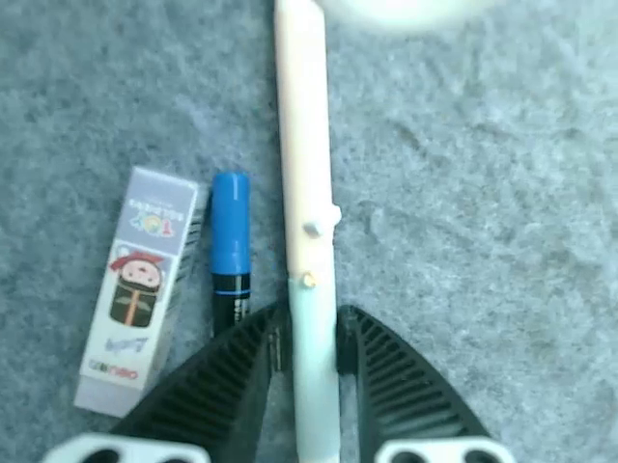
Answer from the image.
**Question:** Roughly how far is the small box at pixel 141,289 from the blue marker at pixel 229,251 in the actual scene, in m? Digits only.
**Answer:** 0.022

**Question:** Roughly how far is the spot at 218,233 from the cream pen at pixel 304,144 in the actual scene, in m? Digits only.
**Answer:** 0.031

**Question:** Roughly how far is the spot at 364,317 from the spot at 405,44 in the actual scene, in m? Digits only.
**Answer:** 0.072

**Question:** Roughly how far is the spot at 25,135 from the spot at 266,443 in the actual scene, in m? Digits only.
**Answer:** 0.104

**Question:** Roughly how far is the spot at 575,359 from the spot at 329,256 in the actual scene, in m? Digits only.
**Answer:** 0.078

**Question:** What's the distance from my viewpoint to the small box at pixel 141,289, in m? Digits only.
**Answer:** 0.102

